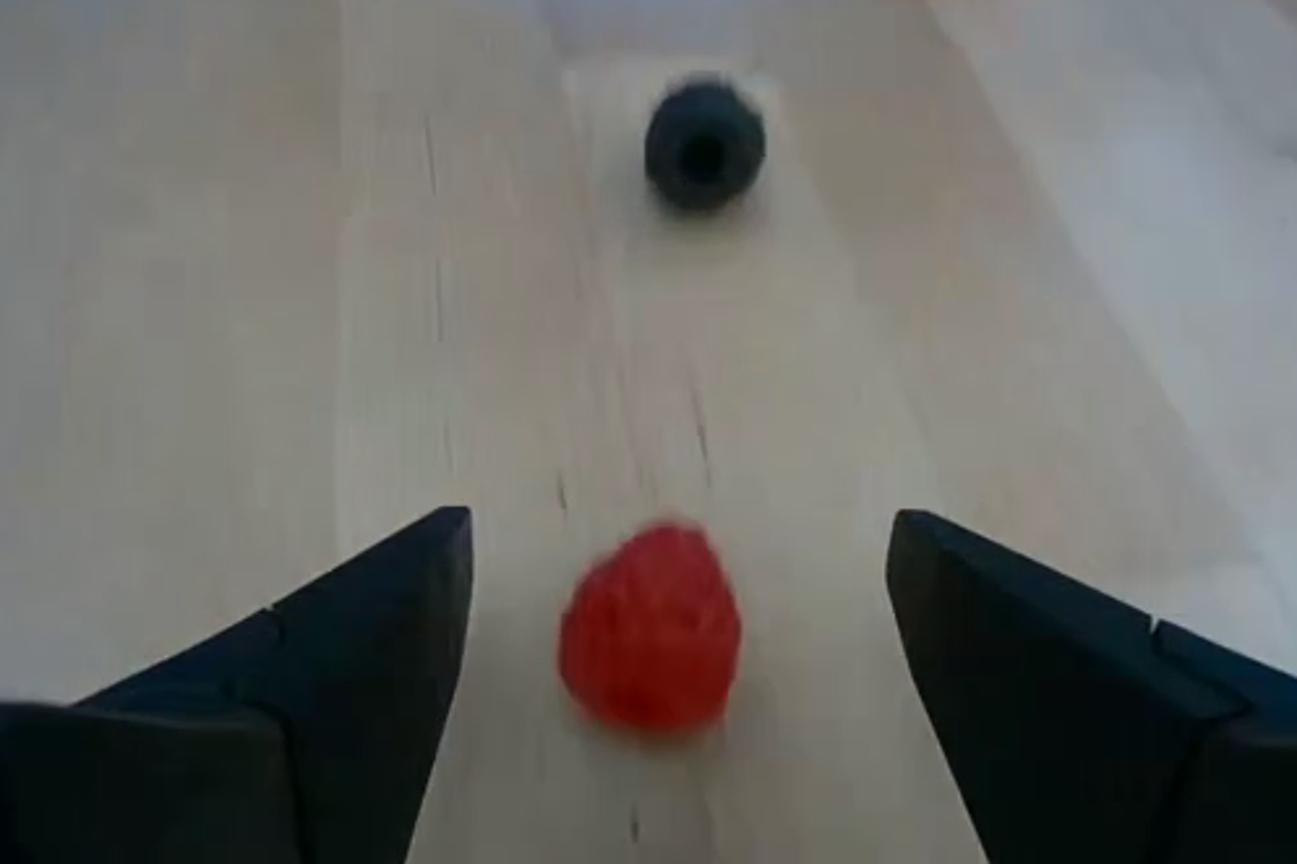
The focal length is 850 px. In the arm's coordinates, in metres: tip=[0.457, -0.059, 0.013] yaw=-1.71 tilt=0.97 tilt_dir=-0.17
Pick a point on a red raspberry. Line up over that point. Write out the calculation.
Red raspberry: at (651, 622)
Going straight down, the gripper lands at: (686, 559)
Gap right in the image ~ -0.005 m
Gap up in the image ~ -0.008 m
Image right, in the arm's axes = (cos(yaw), sin(yaw)) = (cos(-1.71), sin(-1.71)) = (-0.139, -0.990)
Image up, in the arm's axes = (-sin(yaw), cos(yaw)) = (0.990, -0.139)
Move = gap right * image right + gap up * image up = -0.005 * (-0.139, -0.990) + (-0.008) * (0.990, -0.139) = (-0.007, 0.006) m
New position = tip + move = (0.457, -0.059) + (-0.007, 0.006) = (0.450, -0.053) m
Length of the move = sqrt((-0.007)**2 + 0.006**2) = 0.009 m
Already lined up (within 0.02 m)? 0.009 < 0.02, so yes
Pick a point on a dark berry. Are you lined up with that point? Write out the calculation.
Dark berry: at (705, 142)
Going straight down, the gripper lands at: (686, 559)
Gap right in the image ~ 0.007 m
Gap up in the image ~ 0.085 m
Image right, in the arm's axes = (cos(yaw), sin(yaw)) = (cos(-1.71), sin(-1.71)) = (-0.139, -0.990)
Image up, in the arm's axes = (-sin(yaw), cos(yaw)) = (0.990, -0.139)
Move = gap right * image right + gap up * image up = 0.007 * (-0.139, -0.990) + 0.085 * (0.990, -0.139) = (0.083, -0.019) m
New position = tip + move = (0.457, -0.059) + (0.083, -0.019) = (0.540, -0.078) m
Length of the move = sqrt(0.083**2 + (-0.019)**2) = 0.085 m
Lined up (within 0.02 m)? 0.085 >= 0.02, so no
